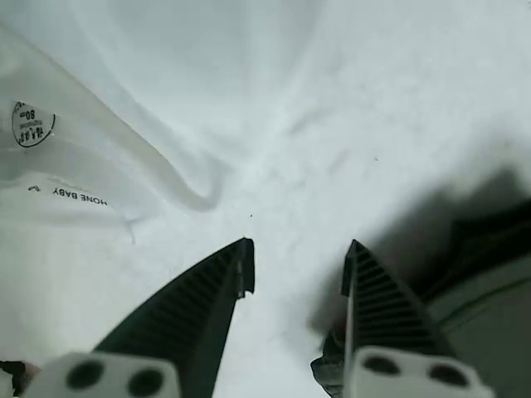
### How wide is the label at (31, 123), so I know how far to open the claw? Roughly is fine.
~2 cm.

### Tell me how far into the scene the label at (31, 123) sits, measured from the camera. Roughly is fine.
~18 cm.

